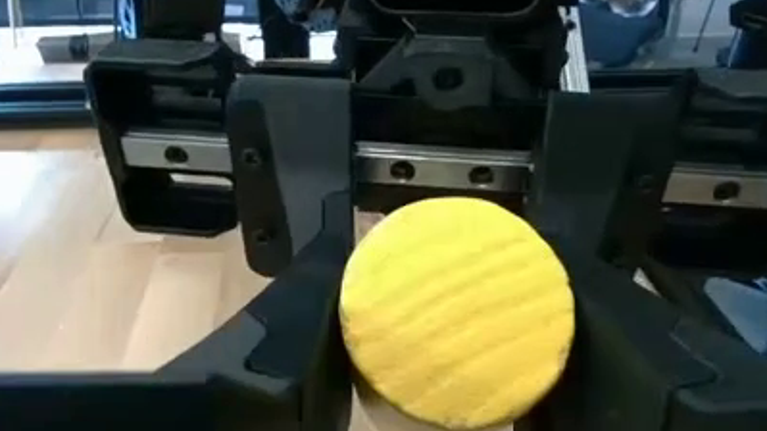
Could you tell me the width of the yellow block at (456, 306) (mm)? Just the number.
28

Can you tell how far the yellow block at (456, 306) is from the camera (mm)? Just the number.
75

